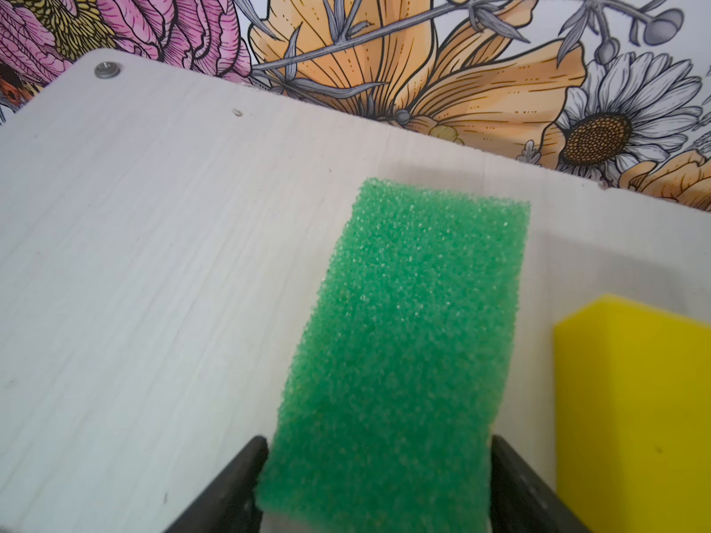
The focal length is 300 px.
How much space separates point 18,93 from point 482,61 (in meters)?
0.534

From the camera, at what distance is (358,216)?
11.9 cm

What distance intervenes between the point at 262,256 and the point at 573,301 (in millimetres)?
142

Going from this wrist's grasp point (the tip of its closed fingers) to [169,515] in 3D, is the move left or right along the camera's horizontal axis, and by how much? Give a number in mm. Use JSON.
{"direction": "left", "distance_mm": 62}

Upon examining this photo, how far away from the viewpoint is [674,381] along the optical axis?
0.086 meters

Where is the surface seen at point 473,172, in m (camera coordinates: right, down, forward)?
(0.066, -0.048, 0.165)

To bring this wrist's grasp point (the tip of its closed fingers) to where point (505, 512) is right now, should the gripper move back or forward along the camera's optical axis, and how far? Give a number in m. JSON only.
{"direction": "back", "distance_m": 0.021}

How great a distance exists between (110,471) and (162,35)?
342 mm

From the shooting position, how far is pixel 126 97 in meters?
0.176

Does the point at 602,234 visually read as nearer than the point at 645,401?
No

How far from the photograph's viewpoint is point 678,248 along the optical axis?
148mm

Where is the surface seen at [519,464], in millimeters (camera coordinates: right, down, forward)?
(43, 48, 72)

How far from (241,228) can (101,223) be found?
58 millimetres

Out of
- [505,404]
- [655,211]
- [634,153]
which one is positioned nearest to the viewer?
[505,404]

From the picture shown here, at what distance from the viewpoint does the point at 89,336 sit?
0.116 meters

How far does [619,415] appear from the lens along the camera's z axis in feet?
0.268

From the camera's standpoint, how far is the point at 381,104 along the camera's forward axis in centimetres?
29.5

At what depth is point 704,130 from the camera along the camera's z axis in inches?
9.41

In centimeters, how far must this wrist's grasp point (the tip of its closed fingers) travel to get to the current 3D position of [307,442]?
2.3

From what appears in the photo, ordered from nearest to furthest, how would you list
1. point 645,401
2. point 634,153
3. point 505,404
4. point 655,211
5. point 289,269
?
point 645,401, point 505,404, point 289,269, point 655,211, point 634,153

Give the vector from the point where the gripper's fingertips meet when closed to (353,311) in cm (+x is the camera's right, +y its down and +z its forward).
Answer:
(-0.6, -4.1, 0.7)

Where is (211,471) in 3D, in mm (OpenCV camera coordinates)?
(-46, 62, 97)

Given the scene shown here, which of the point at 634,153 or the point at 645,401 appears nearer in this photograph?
the point at 645,401

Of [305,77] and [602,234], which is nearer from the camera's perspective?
[602,234]

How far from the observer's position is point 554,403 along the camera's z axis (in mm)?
110

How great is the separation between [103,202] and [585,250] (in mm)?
230
